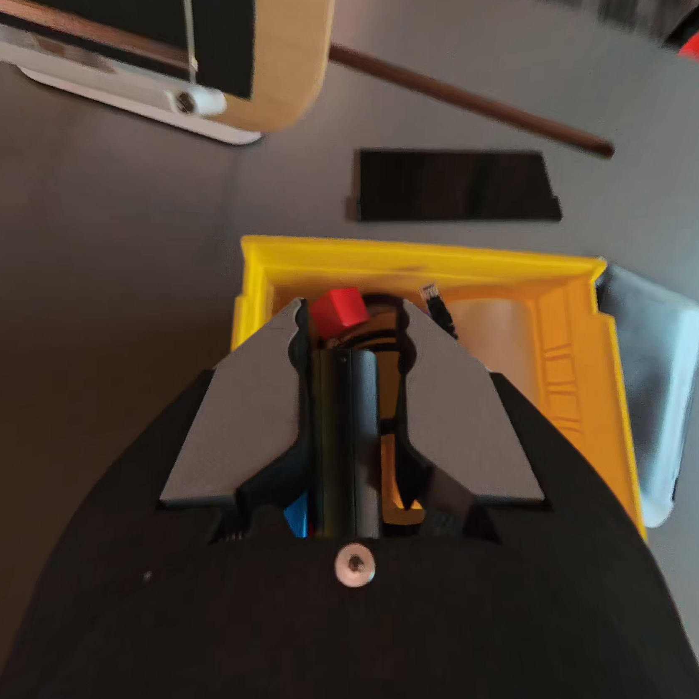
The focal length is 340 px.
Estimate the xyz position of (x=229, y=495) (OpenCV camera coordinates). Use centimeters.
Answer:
(-2.2, 2.7, 6.4)

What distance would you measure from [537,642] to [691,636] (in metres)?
0.380

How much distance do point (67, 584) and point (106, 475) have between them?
1.9 centimetres

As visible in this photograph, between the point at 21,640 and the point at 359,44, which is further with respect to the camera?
the point at 359,44

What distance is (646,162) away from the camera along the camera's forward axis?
337mm

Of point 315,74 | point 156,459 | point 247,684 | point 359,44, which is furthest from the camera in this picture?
point 359,44

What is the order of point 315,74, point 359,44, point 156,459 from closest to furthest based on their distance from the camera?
point 156,459 → point 315,74 → point 359,44

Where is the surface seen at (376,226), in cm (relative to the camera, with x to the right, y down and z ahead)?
(2.4, -11.2, 29.9)

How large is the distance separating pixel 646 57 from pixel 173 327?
1.884 ft

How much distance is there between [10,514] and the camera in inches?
9.45

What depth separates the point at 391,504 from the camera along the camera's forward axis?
0.207 metres

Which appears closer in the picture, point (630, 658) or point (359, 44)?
point (630, 658)

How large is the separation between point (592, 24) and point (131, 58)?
1.569 feet

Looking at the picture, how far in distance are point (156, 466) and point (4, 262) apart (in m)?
0.316

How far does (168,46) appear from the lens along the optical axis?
193 mm

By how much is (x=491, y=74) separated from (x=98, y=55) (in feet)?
1.141

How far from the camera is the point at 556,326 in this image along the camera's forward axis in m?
0.226

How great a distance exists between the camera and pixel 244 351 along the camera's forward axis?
101 millimetres

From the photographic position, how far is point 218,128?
294 mm

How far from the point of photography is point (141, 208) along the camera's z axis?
0.922 ft

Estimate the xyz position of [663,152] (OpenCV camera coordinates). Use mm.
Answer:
(331, -208, 341)

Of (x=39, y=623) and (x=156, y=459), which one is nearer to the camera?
(x=39, y=623)

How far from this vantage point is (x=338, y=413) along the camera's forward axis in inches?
7.72
